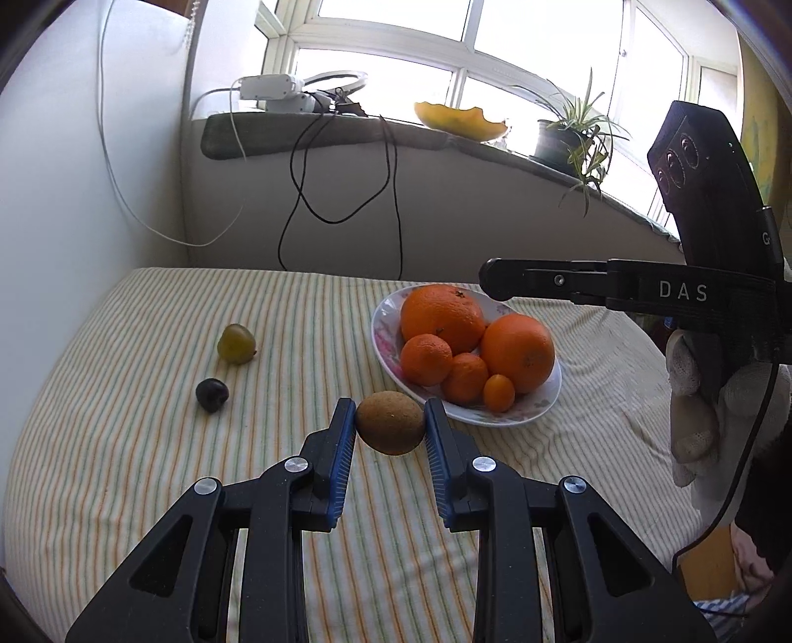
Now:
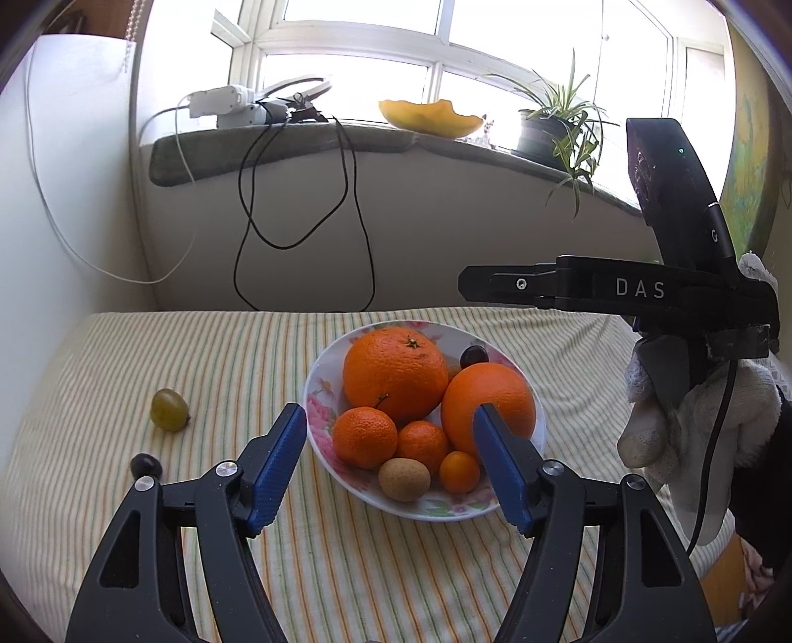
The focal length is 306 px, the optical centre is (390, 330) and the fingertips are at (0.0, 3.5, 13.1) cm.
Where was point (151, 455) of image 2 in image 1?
[220, 380]
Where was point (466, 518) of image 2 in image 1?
[505, 426]
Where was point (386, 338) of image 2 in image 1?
[439, 289]
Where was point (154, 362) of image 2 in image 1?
[214, 306]
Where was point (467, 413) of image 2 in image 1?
[502, 350]
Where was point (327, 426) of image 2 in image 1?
[391, 355]
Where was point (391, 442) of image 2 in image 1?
[449, 362]
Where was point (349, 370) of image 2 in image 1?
[407, 312]
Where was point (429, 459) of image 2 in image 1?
[477, 378]
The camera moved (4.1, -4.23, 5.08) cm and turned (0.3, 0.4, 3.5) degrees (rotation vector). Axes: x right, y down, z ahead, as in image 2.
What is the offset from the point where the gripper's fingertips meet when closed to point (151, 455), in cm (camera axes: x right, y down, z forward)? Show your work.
Same point in image 1: (220, 380)
Lens distortion: too large to triangulate
Depth ≈ 16.2 cm
Right of the camera ≈ -18.0 cm
Down from the camera ≈ 9.4 cm
Offset = (right, down, depth) - fingertips = (-18.0, 9.4, 16.2) - (0.0, 3.5, 13.1) = (-18.0, 5.9, 3.1) cm
Is that point where the fingertips would close? no
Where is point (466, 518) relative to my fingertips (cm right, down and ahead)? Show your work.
Same point in image 1: (505, 426)
Lens distortion: too large to triangulate
Depth ≈ 14.3 cm
Right of the camera ≈ 4.2 cm
Down from the camera ≈ 10.5 cm
Offset = (right, down, depth) - fingertips = (4.2, 10.5, 14.3) - (0.0, 3.5, 13.1) = (4.2, 7.0, 1.2) cm
Is that point where the fingertips would close? no
